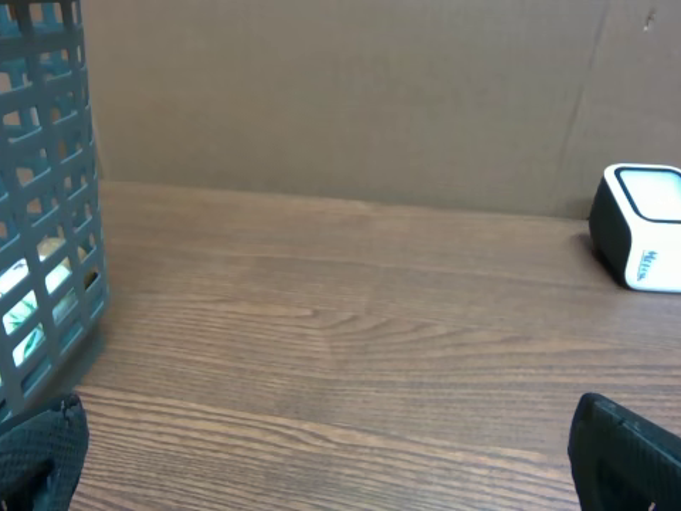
Does the surface at (546, 250) appear closer to the camera than the surface at (382, 433) in this picture?
A. No
B. Yes
A
Between the surface at (491, 127) and the surface at (382, 433), what's the distance?
A. 1330 millimetres
B. 412 millimetres
C. 740 millimetres
B
Farther one, the surface at (548, 433) or the surface at (491, 127)?
A. the surface at (548, 433)
B. the surface at (491, 127)
B
what depth is the surface at (78, 389) at
A. 225 millimetres
B. 316 millimetres
B
